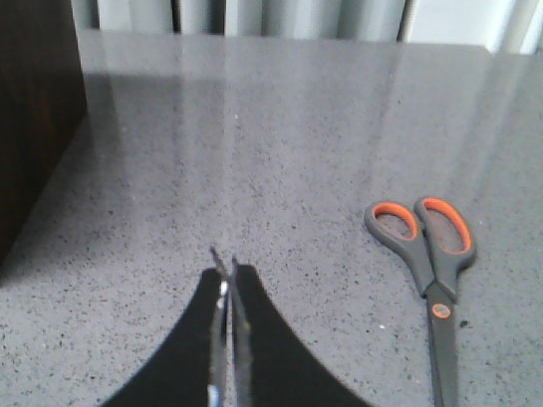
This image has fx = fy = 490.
**Would the scissors at <435, 265> remain out ahead of the end effector after it moves 10 centimeters forward? (yes/no)**
Yes.

**Tell me which way, left or right, the TCP should go for the scissors at <435, 265>.**
right

